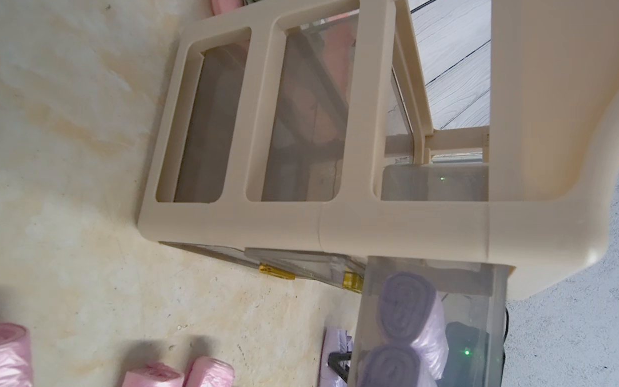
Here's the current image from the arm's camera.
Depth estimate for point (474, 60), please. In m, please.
0.620 meters or so.
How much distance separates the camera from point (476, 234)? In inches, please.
Its depth is about 5.4 inches.
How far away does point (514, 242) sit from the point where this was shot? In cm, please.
About 12.9 centimeters from the camera.
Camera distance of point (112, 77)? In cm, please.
Depth: 22.0 centimeters.
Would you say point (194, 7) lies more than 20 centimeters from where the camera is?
yes
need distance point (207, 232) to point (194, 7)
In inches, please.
About 7.4 inches apart.
